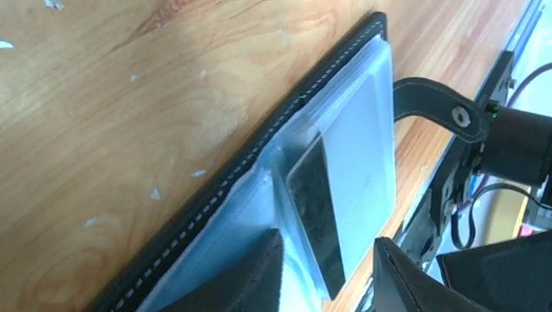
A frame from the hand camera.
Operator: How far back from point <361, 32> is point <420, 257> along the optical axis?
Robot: 17.7cm.
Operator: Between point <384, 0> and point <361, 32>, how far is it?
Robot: 2.8cm.
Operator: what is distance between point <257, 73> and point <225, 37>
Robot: 1.6cm.
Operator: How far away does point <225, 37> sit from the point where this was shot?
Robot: 11.6cm.
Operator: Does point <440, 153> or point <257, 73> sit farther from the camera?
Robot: Point <440, 153>.
